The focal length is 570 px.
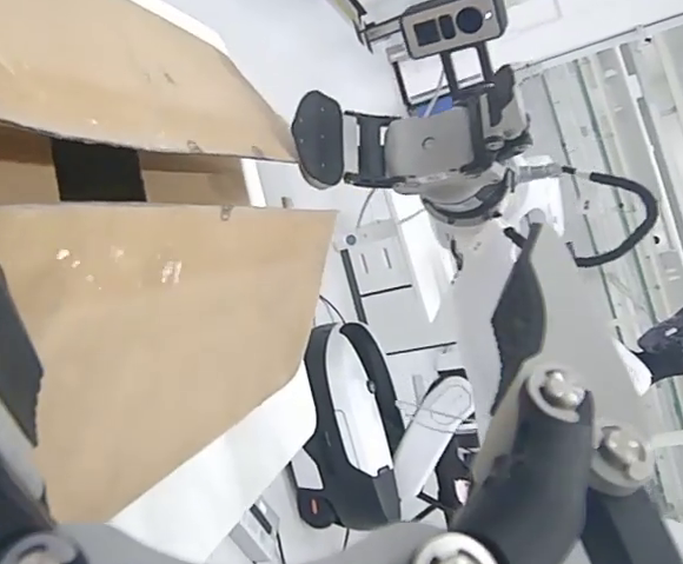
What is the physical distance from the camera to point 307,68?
3702mm

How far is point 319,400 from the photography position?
1983 millimetres

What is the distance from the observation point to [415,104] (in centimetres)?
642.1

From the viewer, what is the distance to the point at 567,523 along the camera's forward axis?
77mm

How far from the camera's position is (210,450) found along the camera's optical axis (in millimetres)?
572

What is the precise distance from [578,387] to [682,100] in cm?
713.7

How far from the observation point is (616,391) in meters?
0.097

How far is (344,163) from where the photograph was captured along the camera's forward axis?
0.357 m

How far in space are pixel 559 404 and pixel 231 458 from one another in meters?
0.566

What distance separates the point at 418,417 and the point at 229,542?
31.86 inches

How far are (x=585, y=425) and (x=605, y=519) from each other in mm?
13

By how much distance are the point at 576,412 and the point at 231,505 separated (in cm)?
56.3

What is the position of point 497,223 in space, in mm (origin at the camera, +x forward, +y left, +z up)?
(442, -115, 45)

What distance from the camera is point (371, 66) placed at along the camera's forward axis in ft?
18.458

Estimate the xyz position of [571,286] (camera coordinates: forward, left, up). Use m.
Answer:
(0.113, -0.042, 0.000)

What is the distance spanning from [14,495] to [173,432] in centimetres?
19.8

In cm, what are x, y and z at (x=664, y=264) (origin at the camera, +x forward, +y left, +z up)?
(659.2, -344.6, 21.4)

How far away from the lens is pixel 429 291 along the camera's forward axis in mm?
1894
